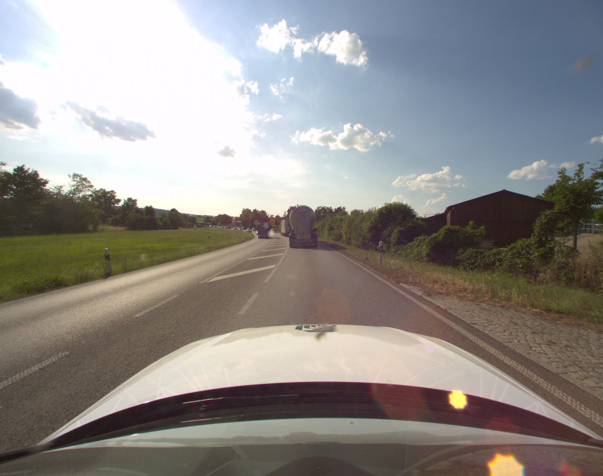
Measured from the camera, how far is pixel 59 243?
32.0 metres

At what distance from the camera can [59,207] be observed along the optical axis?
178 feet

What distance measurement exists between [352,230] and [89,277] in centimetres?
1791

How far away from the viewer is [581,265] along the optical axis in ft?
21.2

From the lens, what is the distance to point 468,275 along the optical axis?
7.74m

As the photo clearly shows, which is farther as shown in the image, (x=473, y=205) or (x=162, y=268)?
(x=473, y=205)

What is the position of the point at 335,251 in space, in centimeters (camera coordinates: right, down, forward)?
(246, 94, 1784)

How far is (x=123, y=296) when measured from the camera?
20.8 feet

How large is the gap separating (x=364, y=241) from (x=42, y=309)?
1712 cm

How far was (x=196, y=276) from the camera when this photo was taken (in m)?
8.83

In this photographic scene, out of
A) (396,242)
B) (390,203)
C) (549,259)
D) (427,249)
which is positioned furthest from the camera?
(390,203)

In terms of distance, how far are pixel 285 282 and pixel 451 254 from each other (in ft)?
24.5

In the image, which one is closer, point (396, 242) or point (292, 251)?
point (396, 242)

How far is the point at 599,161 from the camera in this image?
643 centimetres

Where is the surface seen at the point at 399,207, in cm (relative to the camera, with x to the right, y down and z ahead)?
(702, -215, 1762)

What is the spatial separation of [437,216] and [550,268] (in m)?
42.4

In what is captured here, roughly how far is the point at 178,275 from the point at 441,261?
35.8 feet

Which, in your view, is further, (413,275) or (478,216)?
(478,216)

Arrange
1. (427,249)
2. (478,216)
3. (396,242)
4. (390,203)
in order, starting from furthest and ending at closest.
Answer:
(478,216) → (390,203) → (396,242) → (427,249)

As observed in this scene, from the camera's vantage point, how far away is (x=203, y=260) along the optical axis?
14315 millimetres

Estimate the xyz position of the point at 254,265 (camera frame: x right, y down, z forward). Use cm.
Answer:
(-211, 120, 1160)

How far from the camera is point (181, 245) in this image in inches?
1172

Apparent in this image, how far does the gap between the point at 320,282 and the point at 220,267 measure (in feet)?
17.2
